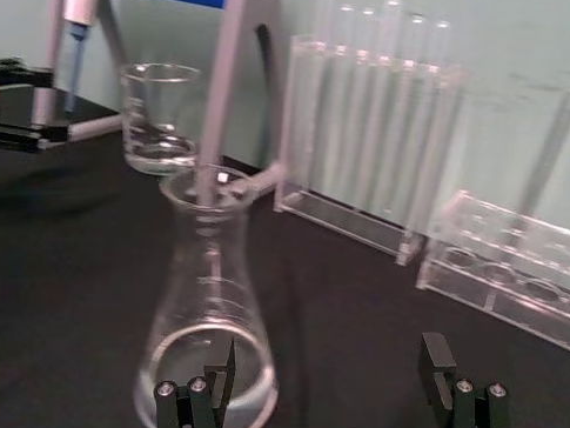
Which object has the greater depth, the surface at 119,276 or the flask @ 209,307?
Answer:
surface at 119,276
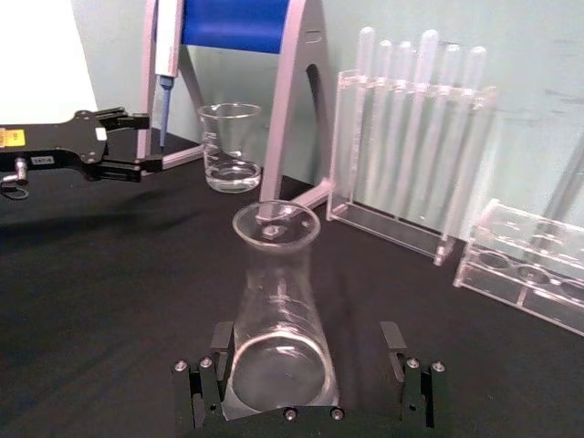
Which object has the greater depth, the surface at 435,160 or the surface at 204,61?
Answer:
surface at 204,61
